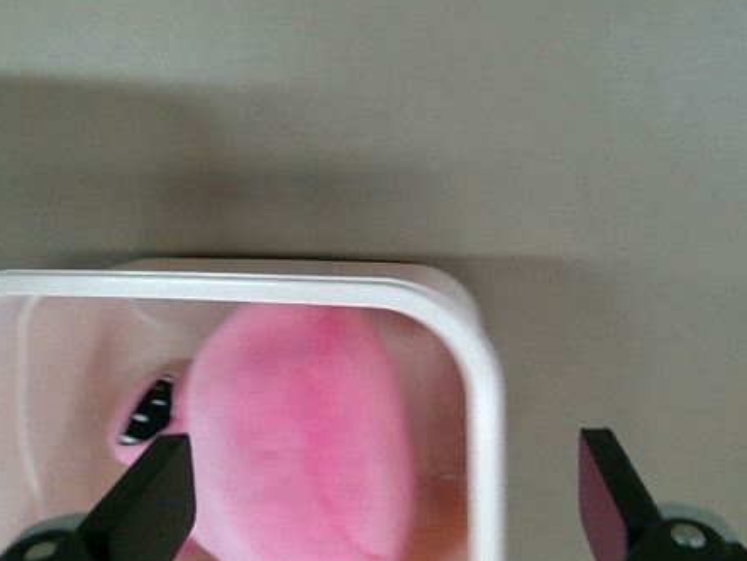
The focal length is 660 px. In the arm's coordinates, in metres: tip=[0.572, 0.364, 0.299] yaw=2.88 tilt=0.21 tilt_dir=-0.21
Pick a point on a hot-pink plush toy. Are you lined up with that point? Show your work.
Hot-pink plush toy: at (288, 404)
Where the gripper would land: (503, 235)
Gap right in the image ≈ -0.105 m
Gap up in the image ≈ -0.074 m
Image right, in the arm's axes = (cos(yaw), sin(yaw)) = (cos(2.88), sin(2.88)) = (-0.966, 0.259)
Image up, in the arm's axes = (-sin(yaw), cos(yaw)) = (-0.259, -0.966)
Move = gap right * image right + gap up * image up = -0.105 * (-0.966, 0.259) + (-0.074) * (-0.259, -0.966) = (0.121, 0.044) m
New position = tip + move = (0.572, 0.364) + (0.121, 0.044) = (0.693, 0.408) m
Distance to move = sqrt(0.121^2 + 0.044^2) = 0.129 m
Lined up (within 0.02 m)? 0.129 >= 0.02, so no
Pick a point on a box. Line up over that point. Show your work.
Box: at (38, 349)
Where the gripper would land: (503, 235)
Gap right in the image ≈ -0.300 m
Gap up in the image ≈ -0.068 m
Image right, in the arm's axes = (cos(yaw), sin(yaw)) = (cos(2.88), sin(2.88)) = (-0.966, 0.259)
Image up, in the arm's axes = (-sin(yaw), cos(yaw)) = (-0.259, -0.966)
Move = gap right * image right + gap up * image up = -0.300 * (-0.966, 0.259) + (-0.068) * (-0.259, -0.966) = (0.307, -0.012) m
New position = tip + move = (0.572, 0.364) + (0.307, -0.012) = (0.879, 0.352) m
Distance to move = sqrt(0.307^2 + (-0.012)^2) = 0.307 m
Lined up already (within 0.02 m)? 0.307 >= 0.02, so no
